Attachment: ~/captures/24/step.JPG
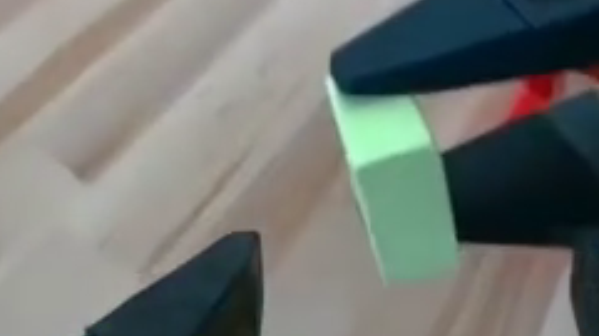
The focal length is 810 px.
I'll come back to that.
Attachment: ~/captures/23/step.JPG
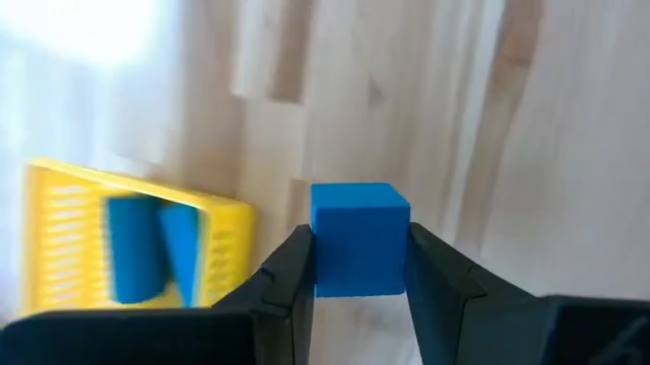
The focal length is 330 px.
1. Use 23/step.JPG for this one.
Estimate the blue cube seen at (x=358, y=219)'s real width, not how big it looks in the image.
27 millimeters, roughly.
